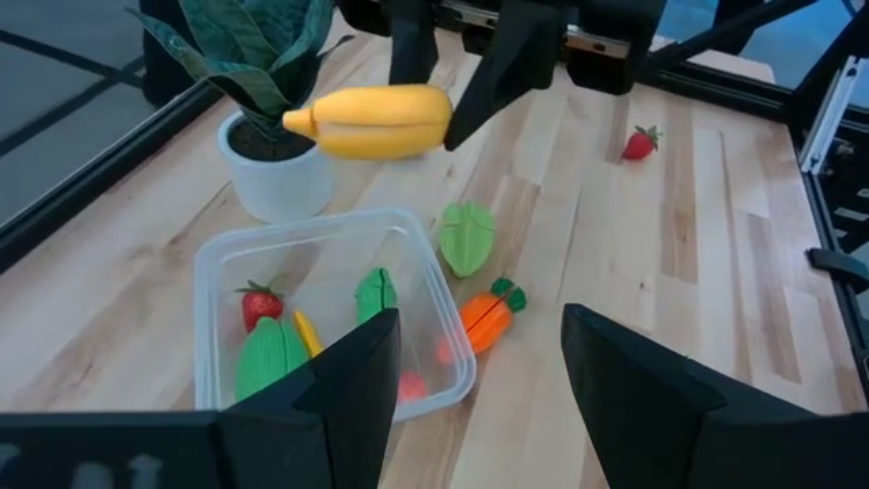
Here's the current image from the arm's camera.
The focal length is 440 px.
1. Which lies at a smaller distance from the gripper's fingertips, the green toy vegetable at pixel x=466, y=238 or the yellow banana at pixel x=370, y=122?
yellow banana
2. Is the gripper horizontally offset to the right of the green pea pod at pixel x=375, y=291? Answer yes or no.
yes
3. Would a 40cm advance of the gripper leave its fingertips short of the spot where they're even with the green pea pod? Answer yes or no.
no
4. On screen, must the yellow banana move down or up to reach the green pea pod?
down
